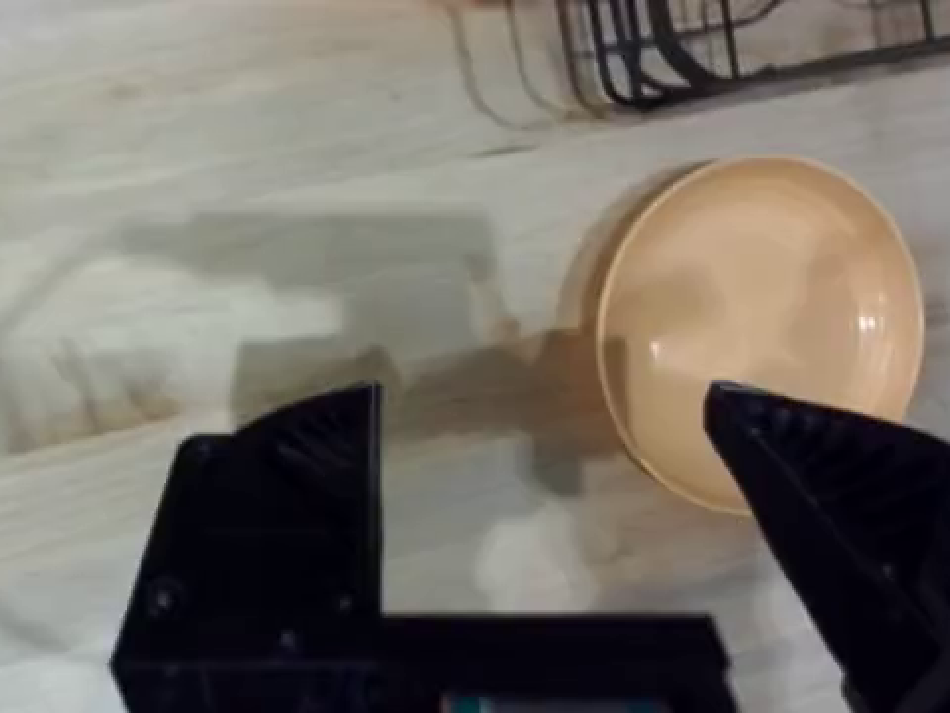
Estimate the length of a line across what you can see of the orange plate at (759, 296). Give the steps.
Real span ≈ 17.8 cm
Edges: (610, 409), (899, 232)
Span in the image = sqrt((899 - 610)^2 + (409 - 232)^2) = 339 px
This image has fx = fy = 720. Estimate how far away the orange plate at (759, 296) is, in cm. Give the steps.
Depth = focal length * real span / span in the image = 720 * 17.8 / 339 = 37.8 cm
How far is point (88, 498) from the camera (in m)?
0.322
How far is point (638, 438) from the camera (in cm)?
36.6
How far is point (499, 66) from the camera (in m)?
0.351
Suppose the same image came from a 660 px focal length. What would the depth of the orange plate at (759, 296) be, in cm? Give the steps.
Depth = focal length * real span / span in the image = 660 * 17.8 / 339 = 34.7 cm
